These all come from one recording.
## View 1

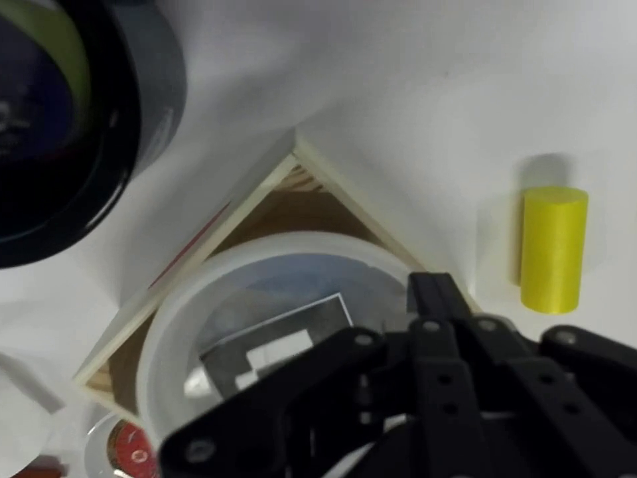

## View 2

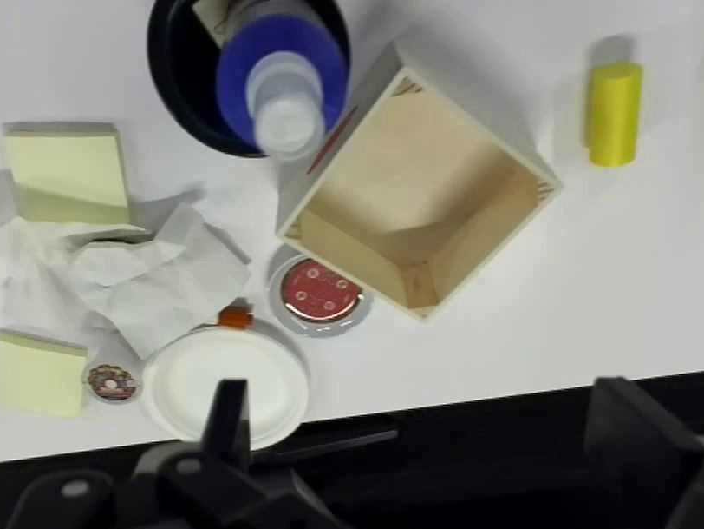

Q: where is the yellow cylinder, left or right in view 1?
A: Right.
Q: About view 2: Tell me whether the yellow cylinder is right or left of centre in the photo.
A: Right.
